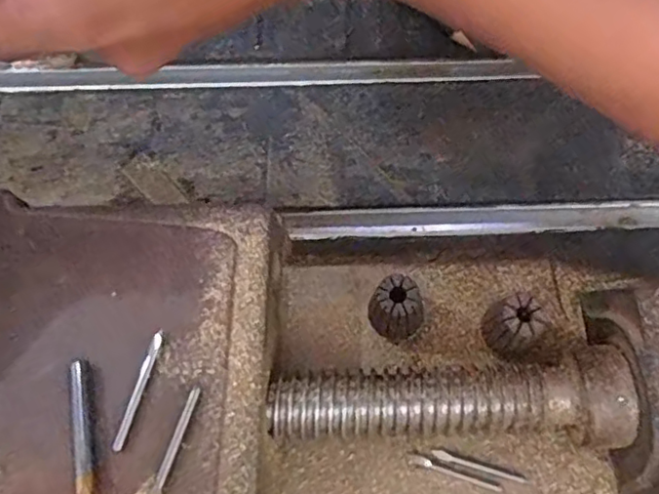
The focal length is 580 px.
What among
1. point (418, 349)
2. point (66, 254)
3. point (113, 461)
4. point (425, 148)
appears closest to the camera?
point (113, 461)

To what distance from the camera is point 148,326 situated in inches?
7.43

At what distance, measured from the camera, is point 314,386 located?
197mm

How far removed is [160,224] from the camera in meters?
0.20

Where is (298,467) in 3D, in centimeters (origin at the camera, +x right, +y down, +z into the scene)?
(-0.9, 7.3, 20.9)

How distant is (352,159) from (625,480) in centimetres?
19.6

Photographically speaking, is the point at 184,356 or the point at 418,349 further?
the point at 418,349

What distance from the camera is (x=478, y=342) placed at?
0.22 meters

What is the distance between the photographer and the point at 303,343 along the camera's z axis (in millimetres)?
223

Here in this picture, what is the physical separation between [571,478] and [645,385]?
0.158ft

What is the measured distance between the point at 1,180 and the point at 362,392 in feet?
0.82

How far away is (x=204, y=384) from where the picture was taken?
0.18 metres

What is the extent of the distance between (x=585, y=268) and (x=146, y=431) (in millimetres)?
168

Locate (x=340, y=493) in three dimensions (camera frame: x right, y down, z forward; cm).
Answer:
(0.5, 8.1, 20.6)

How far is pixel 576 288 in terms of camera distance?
22.5 centimetres

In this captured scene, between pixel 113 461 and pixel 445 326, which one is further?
pixel 445 326

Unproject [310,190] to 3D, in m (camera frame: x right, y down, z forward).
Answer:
(-0.010, -0.032, 0.317)

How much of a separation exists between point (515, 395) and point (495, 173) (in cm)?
15.4

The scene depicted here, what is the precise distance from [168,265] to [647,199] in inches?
10.08

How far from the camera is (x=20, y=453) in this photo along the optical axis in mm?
179

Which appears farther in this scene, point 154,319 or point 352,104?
point 352,104

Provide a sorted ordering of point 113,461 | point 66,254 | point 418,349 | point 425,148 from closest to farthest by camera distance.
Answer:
1. point 113,461
2. point 66,254
3. point 418,349
4. point 425,148

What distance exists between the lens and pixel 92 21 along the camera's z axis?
0.477 feet
